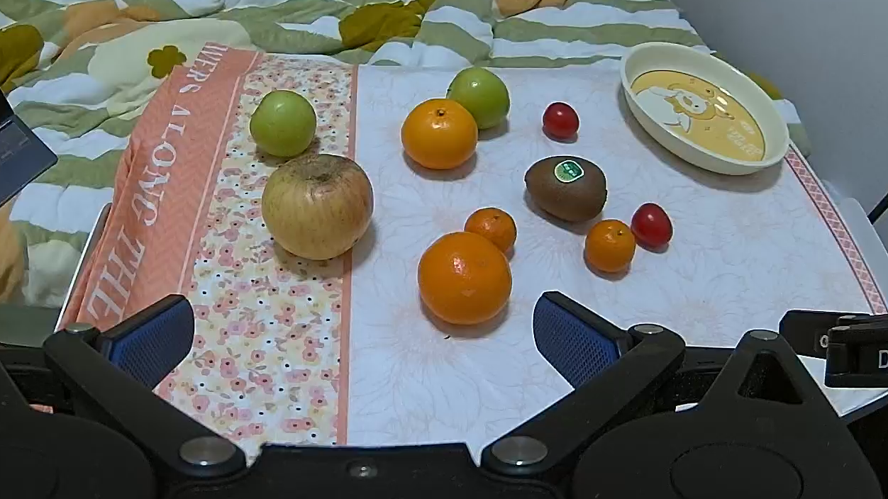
### If this photo were rotated 90 degrees clockwise, would the kiwi be above or below the green apple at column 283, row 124?
Below.

### Reading across the image the way English is read, which one comes earlier, the kiwi or the green apple?
The green apple.

